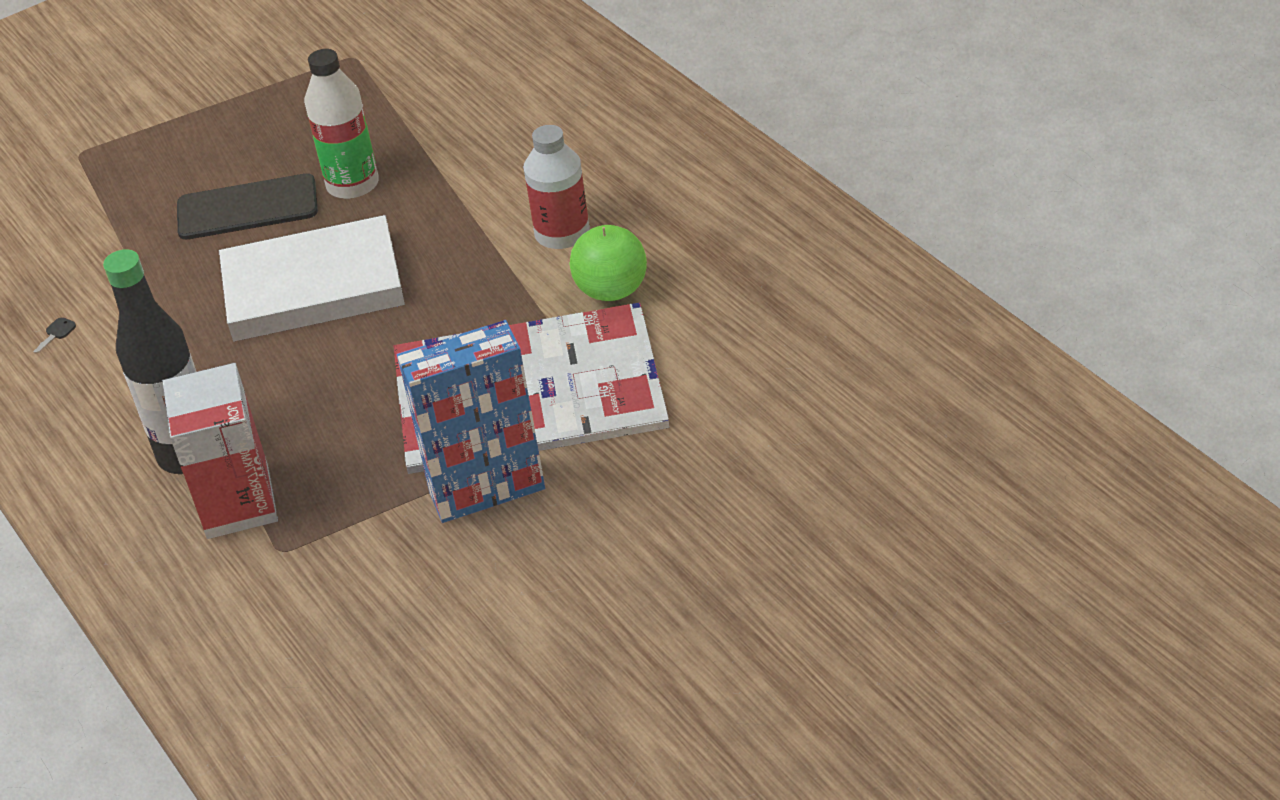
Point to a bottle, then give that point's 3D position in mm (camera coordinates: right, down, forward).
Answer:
(555, 190), at (-83, -205, 1966)

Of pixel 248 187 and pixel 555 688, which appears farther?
pixel 248 187

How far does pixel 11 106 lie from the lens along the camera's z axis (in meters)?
2.283

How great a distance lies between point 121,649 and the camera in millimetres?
1694

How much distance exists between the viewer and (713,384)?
1.859 m

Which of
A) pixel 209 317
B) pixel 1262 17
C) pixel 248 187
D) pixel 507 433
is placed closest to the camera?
pixel 507 433

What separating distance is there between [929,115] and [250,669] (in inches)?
75.67

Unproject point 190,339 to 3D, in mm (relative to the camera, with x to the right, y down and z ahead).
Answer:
(-440, -59, 1968)

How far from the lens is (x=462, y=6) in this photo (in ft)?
7.702

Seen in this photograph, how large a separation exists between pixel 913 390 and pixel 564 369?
32.3 centimetres

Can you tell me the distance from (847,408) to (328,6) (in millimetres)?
915

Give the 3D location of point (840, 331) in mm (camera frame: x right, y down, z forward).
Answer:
(189, -65, 1895)

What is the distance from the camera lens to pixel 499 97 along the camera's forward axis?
2212 millimetres

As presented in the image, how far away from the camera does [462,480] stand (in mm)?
1738

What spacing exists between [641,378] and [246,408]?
0.363 meters

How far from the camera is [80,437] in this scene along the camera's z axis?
188.3 centimetres

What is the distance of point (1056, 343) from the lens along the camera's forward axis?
287.0cm

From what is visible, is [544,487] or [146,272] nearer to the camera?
[544,487]
